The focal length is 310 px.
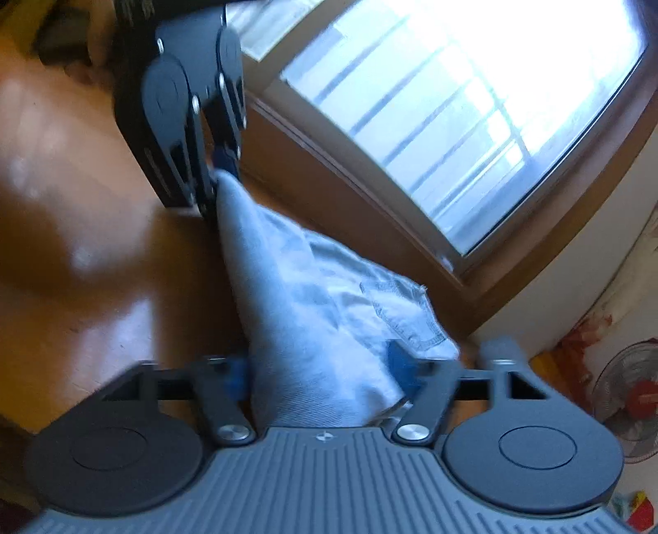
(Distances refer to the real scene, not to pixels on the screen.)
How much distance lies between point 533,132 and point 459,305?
46.8 cm

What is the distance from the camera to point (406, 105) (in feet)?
1.709

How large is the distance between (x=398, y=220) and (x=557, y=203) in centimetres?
42.0

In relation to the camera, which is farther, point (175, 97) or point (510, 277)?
point (510, 277)

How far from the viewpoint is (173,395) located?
0.258ft

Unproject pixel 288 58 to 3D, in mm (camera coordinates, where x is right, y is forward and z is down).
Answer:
(-70, 398, -351)

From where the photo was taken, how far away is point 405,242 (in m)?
0.495

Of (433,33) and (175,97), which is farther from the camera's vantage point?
(433,33)

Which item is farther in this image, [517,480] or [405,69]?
[405,69]

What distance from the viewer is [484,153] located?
588mm

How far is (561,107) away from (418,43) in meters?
0.423

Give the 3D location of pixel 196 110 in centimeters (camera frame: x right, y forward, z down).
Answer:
(-7.6, 14.1, -9.2)

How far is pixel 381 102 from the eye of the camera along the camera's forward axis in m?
0.511

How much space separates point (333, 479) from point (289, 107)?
505 millimetres

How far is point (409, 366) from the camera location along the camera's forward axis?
10.5 centimetres

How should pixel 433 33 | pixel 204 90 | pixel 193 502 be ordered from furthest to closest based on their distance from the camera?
pixel 433 33, pixel 204 90, pixel 193 502

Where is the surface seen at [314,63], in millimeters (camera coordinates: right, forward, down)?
(-31, 448, -378)

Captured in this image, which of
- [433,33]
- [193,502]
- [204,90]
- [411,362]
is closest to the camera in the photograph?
[193,502]

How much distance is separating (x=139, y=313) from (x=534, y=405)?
16.4 centimetres

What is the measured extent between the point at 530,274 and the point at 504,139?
31.3 cm

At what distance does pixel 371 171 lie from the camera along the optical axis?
516mm

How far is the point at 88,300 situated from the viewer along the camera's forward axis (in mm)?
110

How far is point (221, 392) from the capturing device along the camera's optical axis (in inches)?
2.89
